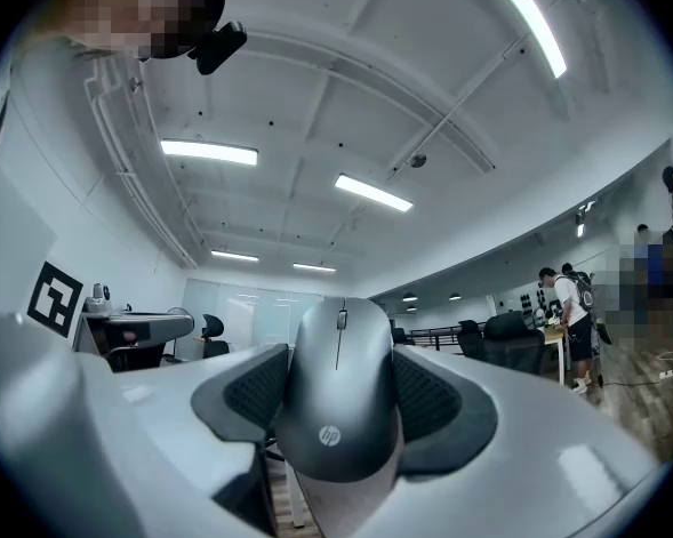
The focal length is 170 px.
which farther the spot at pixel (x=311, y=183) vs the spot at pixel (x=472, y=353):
the spot at pixel (x=311, y=183)
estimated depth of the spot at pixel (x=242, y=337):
4.6 m
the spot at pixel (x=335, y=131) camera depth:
2.1 m
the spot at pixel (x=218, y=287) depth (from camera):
4.8 m
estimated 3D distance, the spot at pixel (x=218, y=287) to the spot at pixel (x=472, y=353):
6.2 m
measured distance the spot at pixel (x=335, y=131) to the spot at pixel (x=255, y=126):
1.2 m
